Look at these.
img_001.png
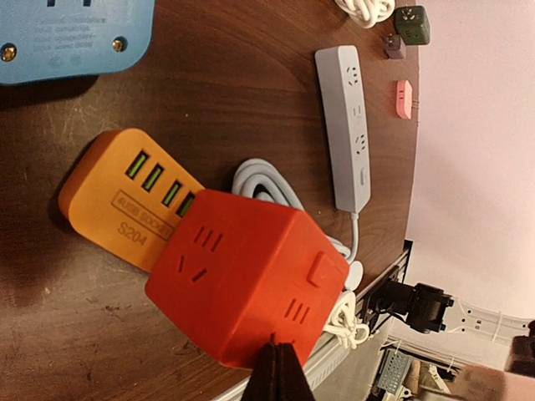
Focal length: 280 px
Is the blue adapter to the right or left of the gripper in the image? left
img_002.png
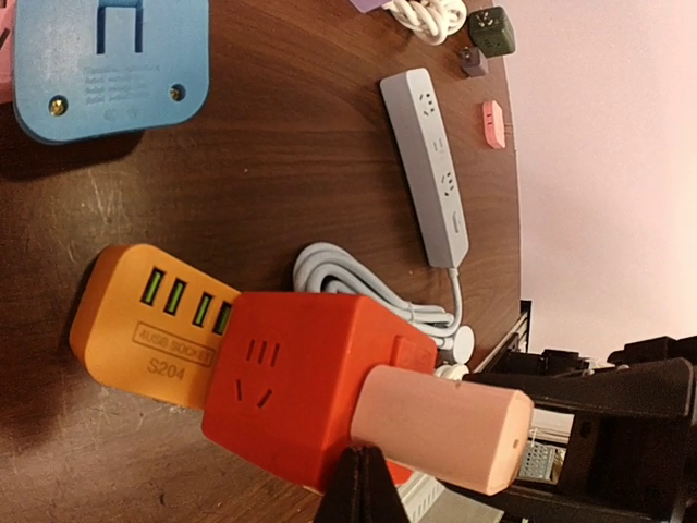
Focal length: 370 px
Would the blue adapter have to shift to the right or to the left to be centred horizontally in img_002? right
